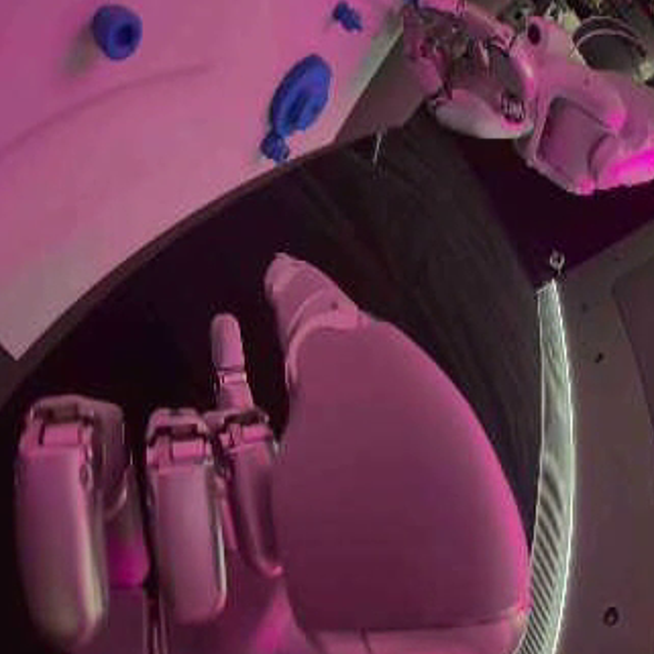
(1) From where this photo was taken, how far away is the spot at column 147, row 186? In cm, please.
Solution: 13.8 cm.
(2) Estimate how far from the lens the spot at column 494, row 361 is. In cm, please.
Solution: 139.1 cm.
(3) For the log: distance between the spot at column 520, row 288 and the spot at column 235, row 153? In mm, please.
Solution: 2654 mm.
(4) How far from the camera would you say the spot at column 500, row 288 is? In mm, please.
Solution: 1750 mm.
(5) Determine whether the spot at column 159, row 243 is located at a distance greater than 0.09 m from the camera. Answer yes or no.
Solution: Yes.
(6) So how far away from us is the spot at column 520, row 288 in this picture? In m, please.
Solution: 2.144 m.
